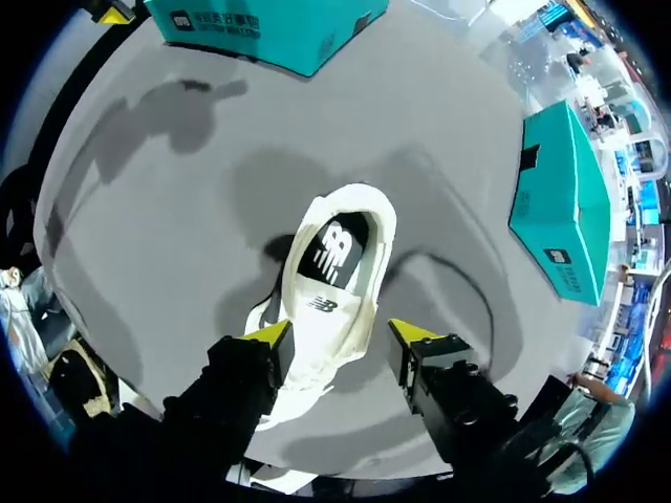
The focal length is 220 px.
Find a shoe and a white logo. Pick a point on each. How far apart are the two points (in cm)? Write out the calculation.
Shoe: at (350, 222), depth ~ 22.2 cm
White logo: at (337, 241), depth ~ 21.9 cm
Offset across the image ~ 2.3 cm
Depth offset = 22.2 - 21.9 = 0.3 cm
Straight-line distance = sqrt(offset across the image**2 + depth offset**2) = sqrt(2.3**2 + 0.3**2) = 2.3 cm
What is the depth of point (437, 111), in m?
0.284
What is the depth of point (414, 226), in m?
0.278
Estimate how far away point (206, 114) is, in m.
0.229
